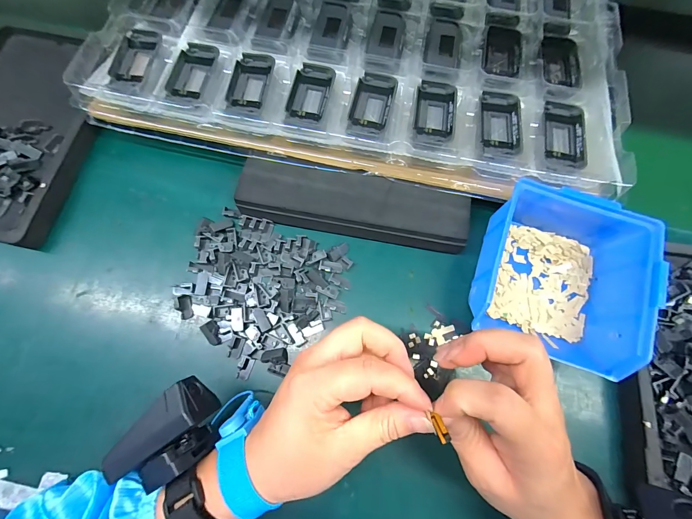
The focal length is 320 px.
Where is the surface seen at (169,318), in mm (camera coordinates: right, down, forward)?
(-164, 55, 297)

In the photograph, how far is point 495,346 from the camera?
0.574 ft

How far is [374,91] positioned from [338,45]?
0.07 m

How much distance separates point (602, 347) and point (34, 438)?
48.6 cm

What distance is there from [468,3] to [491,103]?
139 mm

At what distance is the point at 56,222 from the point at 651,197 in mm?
1540

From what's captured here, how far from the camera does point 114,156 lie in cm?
33.5

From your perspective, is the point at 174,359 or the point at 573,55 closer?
the point at 174,359

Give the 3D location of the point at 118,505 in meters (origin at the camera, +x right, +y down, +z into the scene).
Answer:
(-0.140, 0.151, 0.197)

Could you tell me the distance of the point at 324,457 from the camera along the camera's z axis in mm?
174

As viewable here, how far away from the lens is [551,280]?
1.000 ft

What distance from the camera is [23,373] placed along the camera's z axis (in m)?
0.29

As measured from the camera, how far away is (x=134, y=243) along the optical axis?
31.6 cm

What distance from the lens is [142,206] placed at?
12.66 inches

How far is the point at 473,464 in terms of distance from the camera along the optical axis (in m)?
0.18

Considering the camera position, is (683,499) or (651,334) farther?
(651,334)

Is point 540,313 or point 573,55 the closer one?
point 540,313

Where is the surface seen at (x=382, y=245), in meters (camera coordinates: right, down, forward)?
(0.036, -0.014, 0.317)

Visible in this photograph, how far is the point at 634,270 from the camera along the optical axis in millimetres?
266

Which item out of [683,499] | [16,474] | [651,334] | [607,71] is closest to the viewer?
[683,499]

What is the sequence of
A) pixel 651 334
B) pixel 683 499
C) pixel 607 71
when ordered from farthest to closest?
pixel 607 71 > pixel 651 334 > pixel 683 499

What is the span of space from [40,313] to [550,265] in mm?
486

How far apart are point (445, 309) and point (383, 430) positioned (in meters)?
0.15
